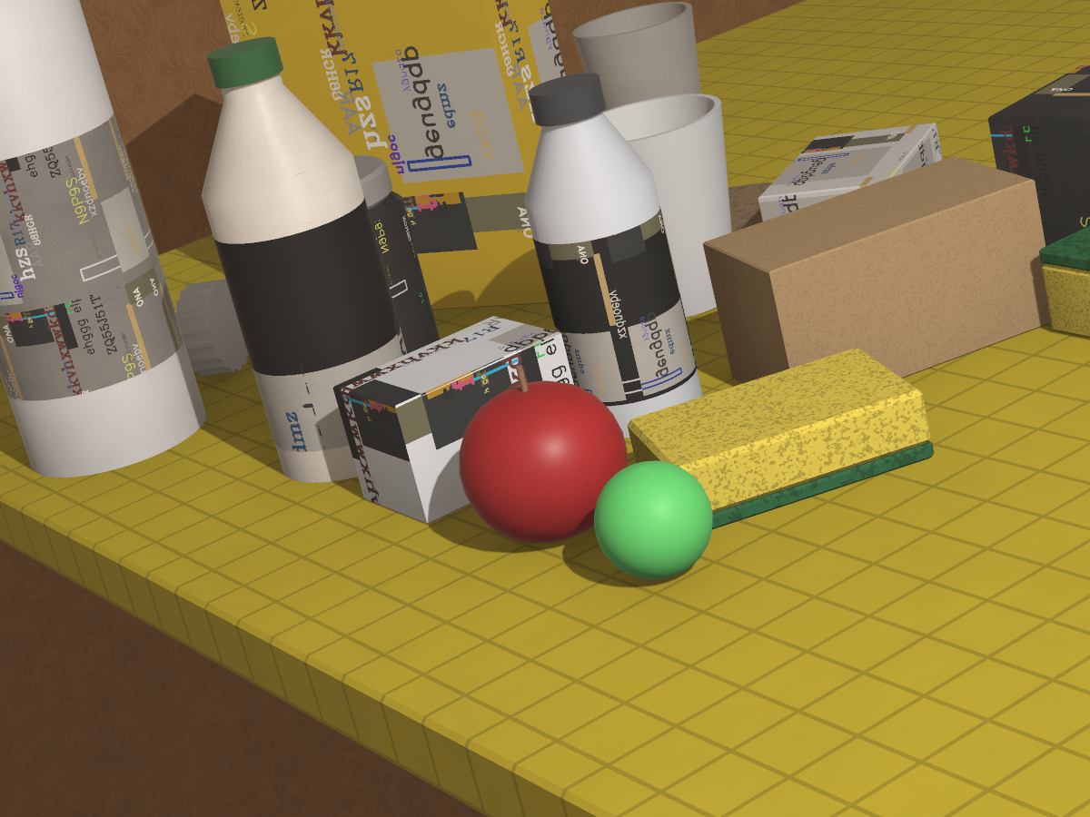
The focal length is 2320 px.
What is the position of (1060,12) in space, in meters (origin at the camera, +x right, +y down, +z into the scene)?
(0.332, -0.255, 1.497)

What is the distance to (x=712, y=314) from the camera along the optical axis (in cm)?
110.1

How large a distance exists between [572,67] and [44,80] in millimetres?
676

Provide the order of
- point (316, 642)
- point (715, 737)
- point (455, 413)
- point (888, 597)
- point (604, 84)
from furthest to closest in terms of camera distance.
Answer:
1. point (604, 84)
2. point (455, 413)
3. point (316, 642)
4. point (888, 597)
5. point (715, 737)

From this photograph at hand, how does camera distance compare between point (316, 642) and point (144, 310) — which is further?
point (144, 310)

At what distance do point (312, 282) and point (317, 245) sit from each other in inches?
0.63

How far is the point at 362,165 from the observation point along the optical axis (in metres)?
1.10

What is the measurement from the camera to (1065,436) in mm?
874

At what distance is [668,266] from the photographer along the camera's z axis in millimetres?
969

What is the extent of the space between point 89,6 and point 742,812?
36.36 inches

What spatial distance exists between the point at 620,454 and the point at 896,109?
55.6cm

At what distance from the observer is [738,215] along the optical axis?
122.8 cm

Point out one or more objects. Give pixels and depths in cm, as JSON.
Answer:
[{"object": "box", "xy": [434, 409], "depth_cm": 93.3}, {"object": "sponge", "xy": [790, 434], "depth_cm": 86.7}]

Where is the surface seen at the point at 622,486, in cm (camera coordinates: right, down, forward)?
(2.8, 2.8, 82.4)

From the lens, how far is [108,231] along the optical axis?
1070 mm

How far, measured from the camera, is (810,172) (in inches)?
45.73

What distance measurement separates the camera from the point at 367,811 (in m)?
1.67

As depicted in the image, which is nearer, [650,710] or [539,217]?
[650,710]
